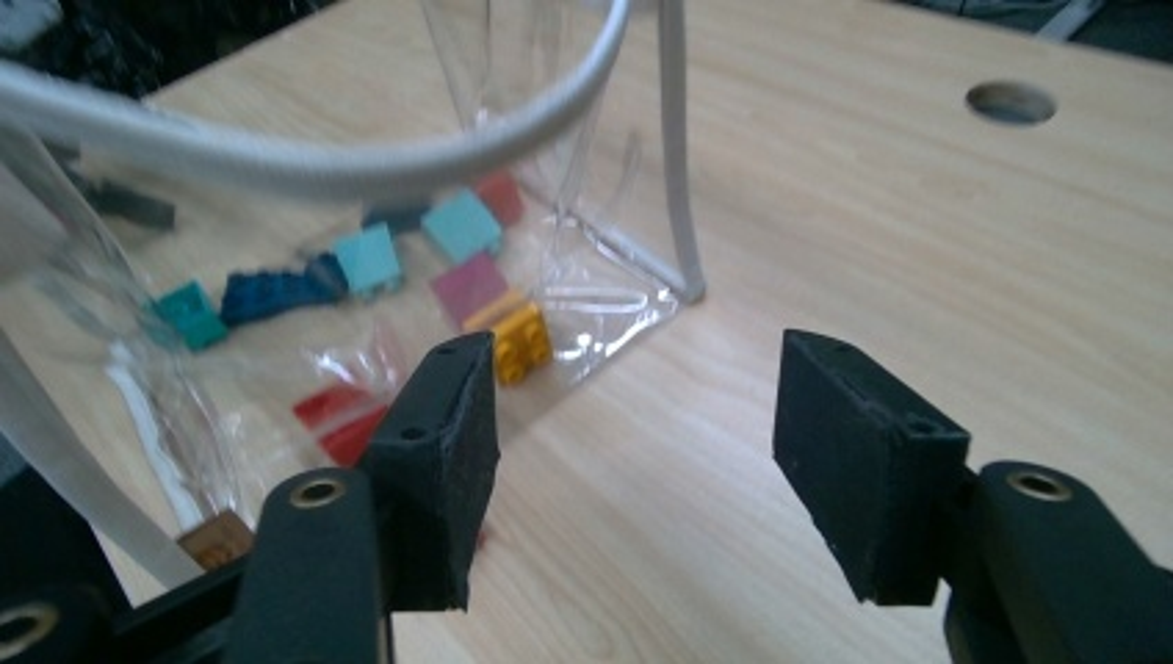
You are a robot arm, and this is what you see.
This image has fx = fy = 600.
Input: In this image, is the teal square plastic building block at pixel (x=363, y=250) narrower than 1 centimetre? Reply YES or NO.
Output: NO
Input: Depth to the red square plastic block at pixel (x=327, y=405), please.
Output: 26.4 centimetres
